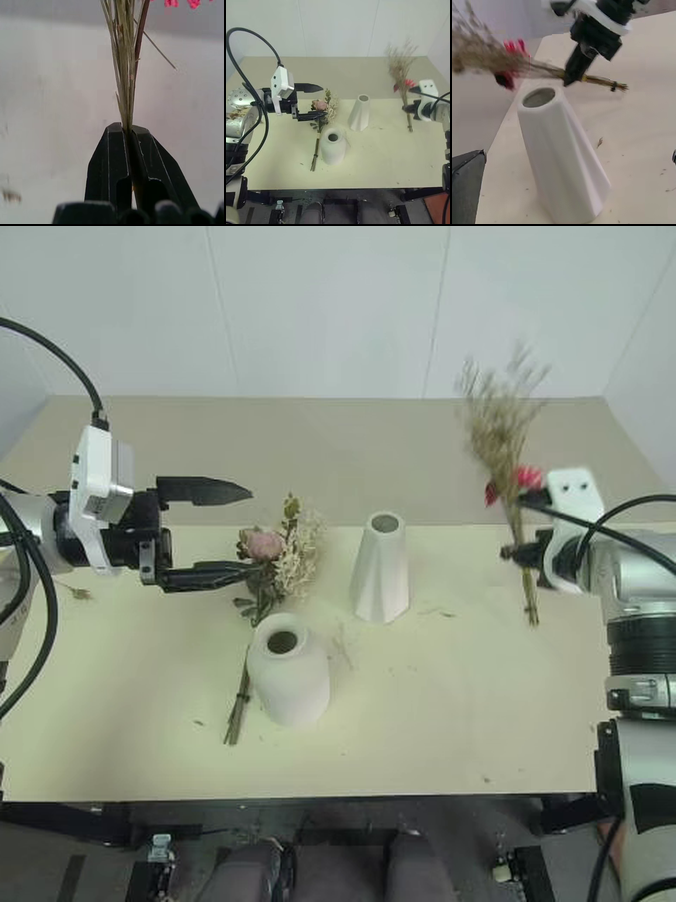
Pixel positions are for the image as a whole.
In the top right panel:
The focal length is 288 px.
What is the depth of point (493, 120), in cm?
51.5
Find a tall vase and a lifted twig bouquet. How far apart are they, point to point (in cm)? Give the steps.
Tall vase: pixel (563, 159), depth ≈ 25.8 cm
Lifted twig bouquet: pixel (463, 43), depth ≈ 34.7 cm
Difference across the image ≈ 17.8 cm
Depth difference = 34.7 − 25.8 = 8.9 cm
Distance = √(difference across the image² + depth difference²) = √(17.8² + 8.9²) = 19.9 cm
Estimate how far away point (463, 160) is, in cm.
8.8
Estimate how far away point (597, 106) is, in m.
0.458
